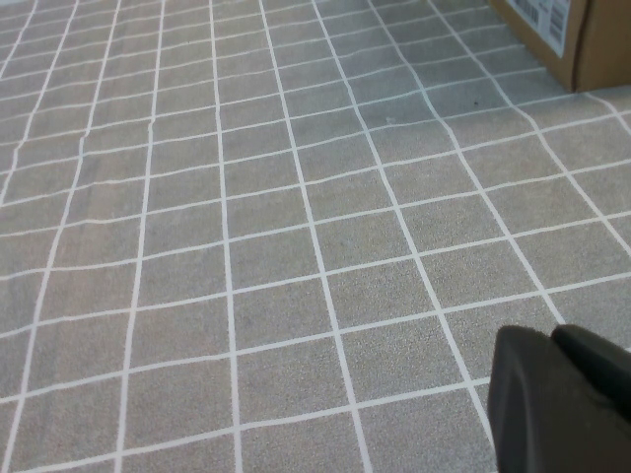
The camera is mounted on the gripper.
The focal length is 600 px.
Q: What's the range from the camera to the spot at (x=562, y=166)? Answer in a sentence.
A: From the lens, the spot at (x=562, y=166) is about 33.8 cm away.
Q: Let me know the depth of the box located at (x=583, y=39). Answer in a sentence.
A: From where the picture was taken, the box located at (x=583, y=39) is about 36.5 cm away.
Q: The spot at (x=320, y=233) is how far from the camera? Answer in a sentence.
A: Relative to the camera, the spot at (x=320, y=233) sits at a depth of 32.6 cm.
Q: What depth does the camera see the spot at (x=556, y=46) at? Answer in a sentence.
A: Relative to the camera, the spot at (x=556, y=46) sits at a depth of 38.7 cm.
